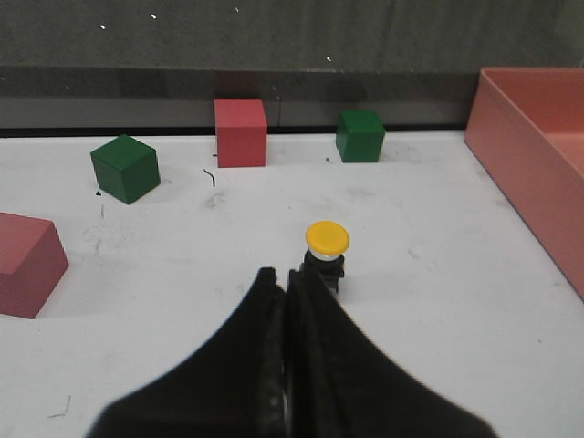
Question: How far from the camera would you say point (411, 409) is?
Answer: 6.1 cm or so.

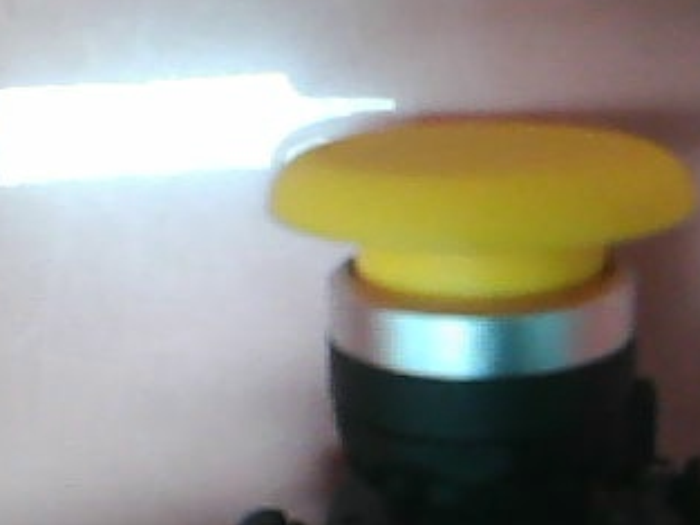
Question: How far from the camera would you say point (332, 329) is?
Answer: 10.2 cm or so.

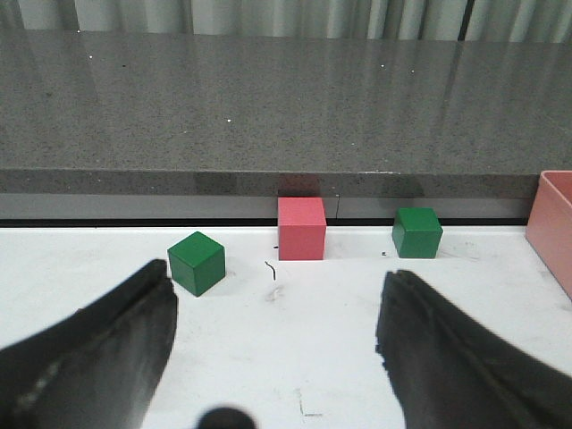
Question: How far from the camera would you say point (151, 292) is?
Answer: 9.7 cm or so.

